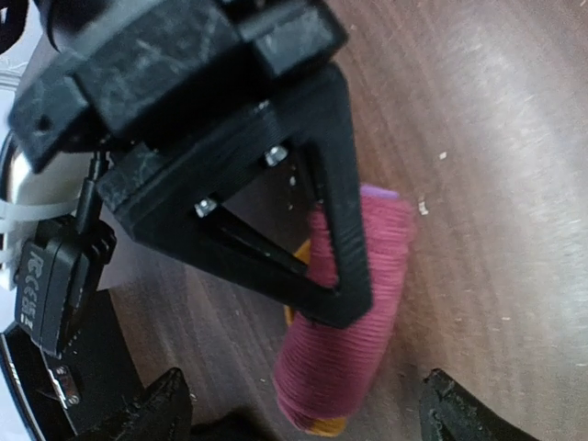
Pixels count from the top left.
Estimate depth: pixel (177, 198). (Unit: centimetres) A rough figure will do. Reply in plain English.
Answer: 7 centimetres.
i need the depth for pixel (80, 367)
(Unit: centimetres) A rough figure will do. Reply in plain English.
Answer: It's roughly 18 centimetres from the lens.
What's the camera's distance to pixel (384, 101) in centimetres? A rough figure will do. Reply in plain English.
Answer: It's 12 centimetres away.
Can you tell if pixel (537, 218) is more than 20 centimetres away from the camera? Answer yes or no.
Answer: no
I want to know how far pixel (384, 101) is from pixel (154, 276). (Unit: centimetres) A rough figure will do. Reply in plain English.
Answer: It's about 18 centimetres.
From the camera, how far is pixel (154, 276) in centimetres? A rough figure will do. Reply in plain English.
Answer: It's 20 centimetres away.
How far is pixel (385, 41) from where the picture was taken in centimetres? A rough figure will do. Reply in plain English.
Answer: Estimated at 12 centimetres.
